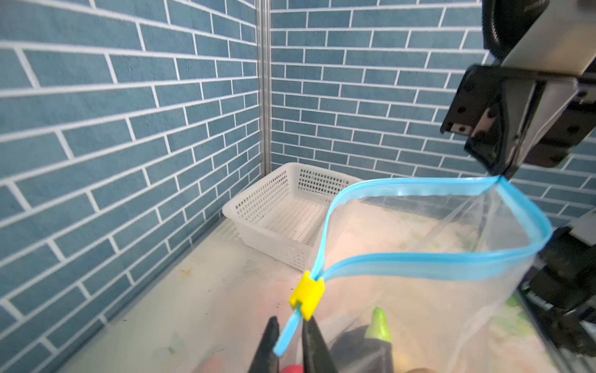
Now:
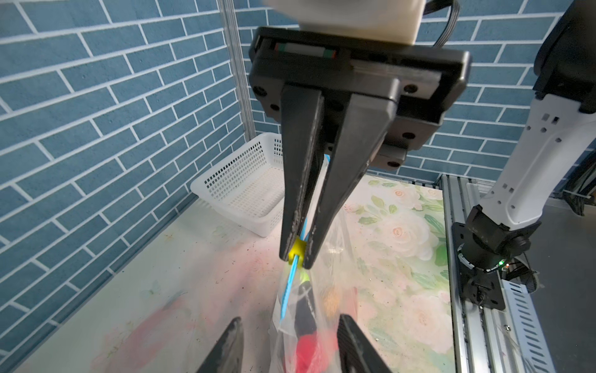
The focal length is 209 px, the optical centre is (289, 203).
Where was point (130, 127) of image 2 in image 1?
[165, 136]
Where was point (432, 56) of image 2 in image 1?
moved
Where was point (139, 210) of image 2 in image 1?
[153, 237]
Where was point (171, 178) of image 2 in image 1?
[192, 202]
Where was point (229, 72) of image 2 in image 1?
[256, 102]
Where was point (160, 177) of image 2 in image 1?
[181, 198]
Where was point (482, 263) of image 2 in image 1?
[561, 300]
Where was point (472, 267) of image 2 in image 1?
[549, 307]
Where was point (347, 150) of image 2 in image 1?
moved
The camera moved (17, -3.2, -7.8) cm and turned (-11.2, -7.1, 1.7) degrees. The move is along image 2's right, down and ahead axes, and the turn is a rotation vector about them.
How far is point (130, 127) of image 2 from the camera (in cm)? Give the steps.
In image 1: (165, 136)
Lens distortion: small
Without the rotation = (165, 136) rotated by (11.2, 7.1, -1.7) degrees = (187, 97)
Parallax in x = 187 - 130 = 57 px
Pixels from centre = 187 - 289 = -102 px
Depth = (focal length * move right - pixels from centre * move ahead) / parallax = (209 * 17 - (-102) * (-7.8)) / 57 = (3553 - 795.6) / 57 = 2757.4 / 57 = 48.4 cm
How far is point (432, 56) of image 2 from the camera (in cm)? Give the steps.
In image 1: it moved, so can't triangulate
Estimated depth ≈ 8.5 cm
